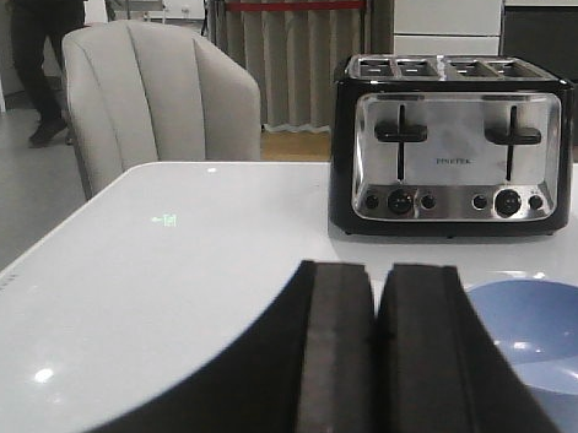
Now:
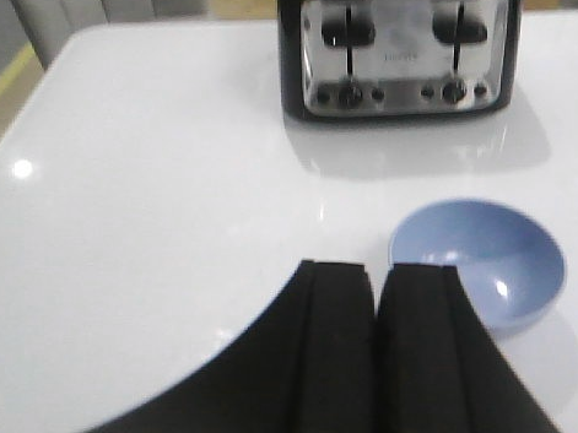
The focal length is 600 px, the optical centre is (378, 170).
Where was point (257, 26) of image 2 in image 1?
[308, 164]
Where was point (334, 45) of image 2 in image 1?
[386, 142]
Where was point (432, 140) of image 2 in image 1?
[486, 251]
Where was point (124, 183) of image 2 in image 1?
[156, 273]
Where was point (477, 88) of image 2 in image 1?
[533, 200]
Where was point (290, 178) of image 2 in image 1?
hidden
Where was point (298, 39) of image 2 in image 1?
[351, 141]
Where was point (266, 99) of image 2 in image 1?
[312, 214]
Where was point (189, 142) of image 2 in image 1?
[229, 244]
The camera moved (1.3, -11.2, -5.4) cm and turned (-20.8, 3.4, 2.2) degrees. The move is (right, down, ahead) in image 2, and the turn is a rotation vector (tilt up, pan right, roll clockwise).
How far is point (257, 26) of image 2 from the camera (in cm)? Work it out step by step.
Match in image 1: (308, 164)
Lens distortion: small
With the camera's turn undone = (308, 164) rotated by (20.8, -3.4, -2.2) degrees = (260, -62)
Parallax in y = -62 - 26 = -88 px
Pixels from centre = -62 - 170 = -232 px
Depth = (focal length * move down - pixels from centre * move ahead) / parallax = (600 * (-11.2) - (-232) * (-5.4)) / (-88) = (-6720 - 1252.8) / (-88) = -7972.8 / (-88) = 90.6 cm
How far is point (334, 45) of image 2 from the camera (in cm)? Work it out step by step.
Match in image 1: (386, 142)
Lens distortion: small
With the camera's turn undone = (386, 142) rotated by (20.8, -3.4, -2.2) degrees = (343, -90)
Parallax in y = -90 - 45 = -135 px
Pixels from centre = -90 - 170 = -260 px
Depth = (focal length * move down - pixels from centre * move ahead) / parallax = (600 * (-11.2) - (-260) * (-5.4)) / (-135) = (-6720 - 1404) / (-135) = -8124 / (-135) = 60.2 cm
